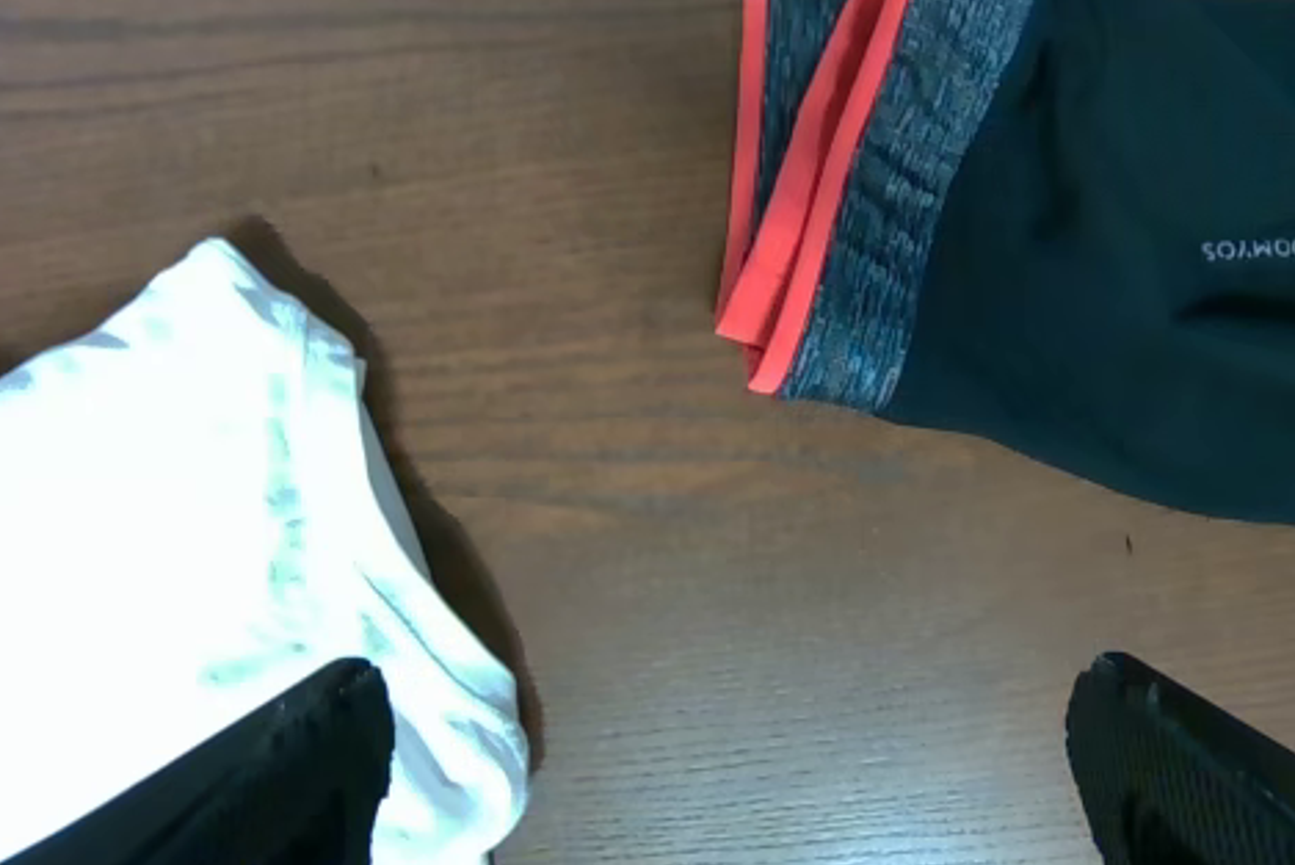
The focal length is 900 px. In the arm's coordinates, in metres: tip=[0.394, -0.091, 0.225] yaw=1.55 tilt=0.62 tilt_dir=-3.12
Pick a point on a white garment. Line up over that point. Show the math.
White garment: pixel (128, 537)
Where the gripper would land: (747, 580)
Gap right in the picture ≈ -0.195 m
Gap up in the picture ≈ 0.013 m
Picture right, in the arm's axes = (cos(yaw), sin(yaw)) = (cos(1.55), sin(1.55)) = (0.021, 1.000)
Picture up, in the arm's axes = (-sin(yaw), cos(yaw)) = (-1.000, 0.021)
Move = gap right * picture right + gap up * picture up = -0.195 * (0.021, 1.000) + 0.013 * (-1.000, 0.021) = (-0.017, -0.195) m
Goal = tip + move = (0.394, -0.091) + (-0.017, -0.195) = (0.377, -0.286) m
Length of the move = sqrt((-0.017)^2 + (-0.195)^2) = 0.196 m
Lined up before the move (within 0.02 m)? 0.196 >= 0.02, so no
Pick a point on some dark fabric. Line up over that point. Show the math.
Dark fabric: pixel (1263, 310)
Where the gripper would land: (747, 580)
Gap right in the picture ≈ 0.180 m
Gap up in the picture ≈ 0.096 m
Picture right, in the arm's axes = (cos(yaw), sin(yaw)) = (cos(1.55), sin(1.55)) = (0.021, 1.000)
Picture up, in the arm's axes = (-sin(yaw), cos(yaw)) = (-1.000, 0.021)
Move = gap right * picture right + gap up * picture up = 0.180 * (0.021, 1.000) + 0.096 * (-1.000, 0.021) = (-0.092, 0.182) m
Goal = tip + move = (0.394, -0.091) + (-0.092, 0.182) = (0.302, 0.091) m
Length of the move = sqrt((-0.092)^2 + 0.182^2) = 0.204 m
Lined up before the move (within 0.02 m)? 0.204 >= 0.02, so no
